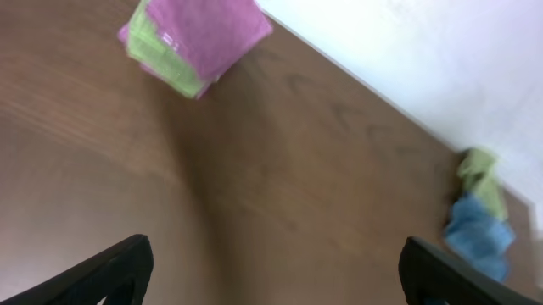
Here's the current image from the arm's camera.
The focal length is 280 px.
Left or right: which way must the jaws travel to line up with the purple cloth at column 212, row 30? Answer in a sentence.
The purple cloth at column 212, row 30 is positioned to the gripper's left.
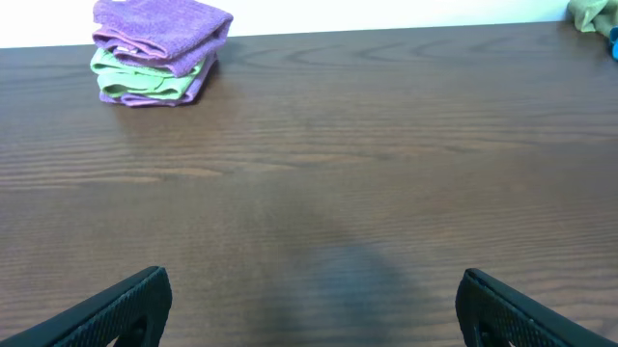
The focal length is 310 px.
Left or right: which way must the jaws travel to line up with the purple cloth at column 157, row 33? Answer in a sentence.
The purple cloth at column 157, row 33 is positioned to the gripper's left.
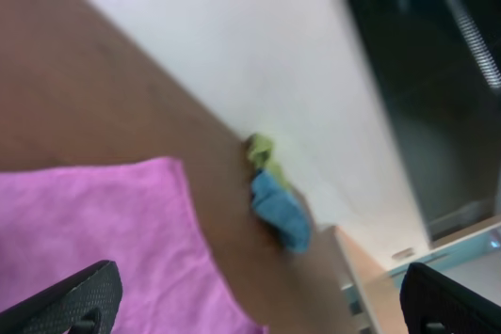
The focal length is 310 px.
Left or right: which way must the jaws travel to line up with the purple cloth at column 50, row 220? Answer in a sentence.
The purple cloth is positioned to the gripper's left.
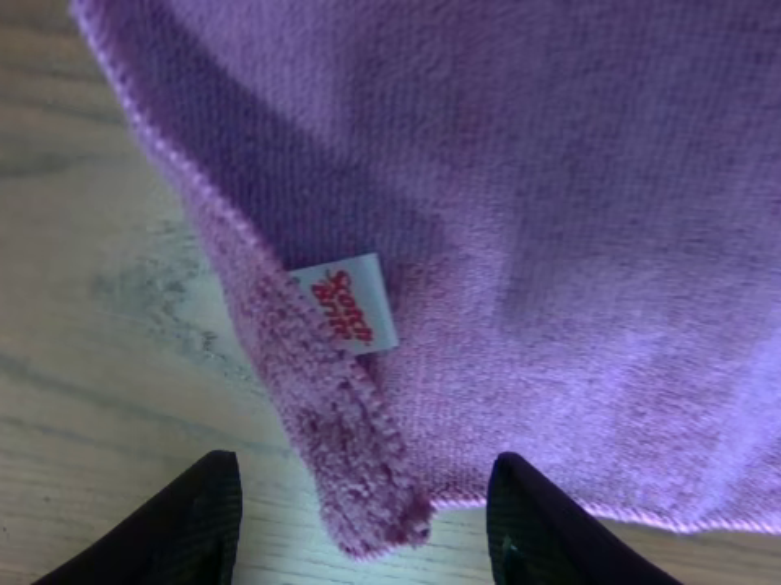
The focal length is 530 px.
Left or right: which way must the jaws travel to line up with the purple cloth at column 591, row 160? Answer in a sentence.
The purple cloth is positioned to the gripper's right.
